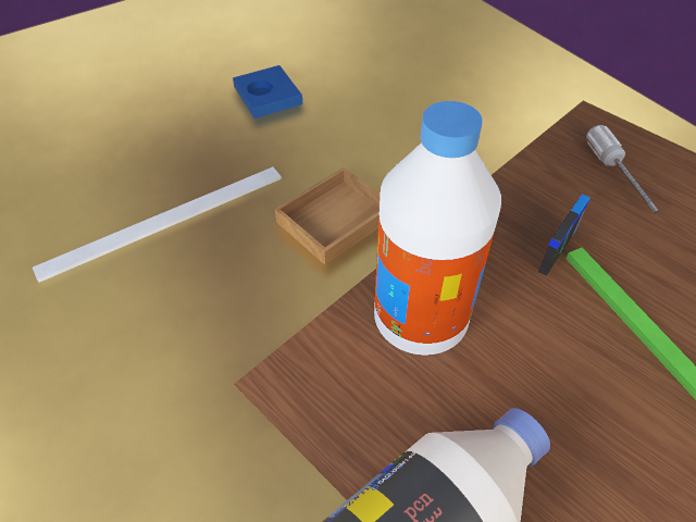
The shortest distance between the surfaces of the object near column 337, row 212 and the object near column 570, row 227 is 124 mm.
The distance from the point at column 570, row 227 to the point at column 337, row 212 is 184 mm.
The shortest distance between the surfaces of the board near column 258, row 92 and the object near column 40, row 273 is 80 mm.
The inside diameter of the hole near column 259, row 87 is 26 mm.
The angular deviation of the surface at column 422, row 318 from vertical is 0°.
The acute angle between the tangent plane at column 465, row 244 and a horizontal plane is 90°.
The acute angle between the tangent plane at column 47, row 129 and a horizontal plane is 0°.
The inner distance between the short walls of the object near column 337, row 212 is 69 mm.
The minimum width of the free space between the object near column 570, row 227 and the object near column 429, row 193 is 66 mm.
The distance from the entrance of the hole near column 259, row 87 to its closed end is 9 mm.
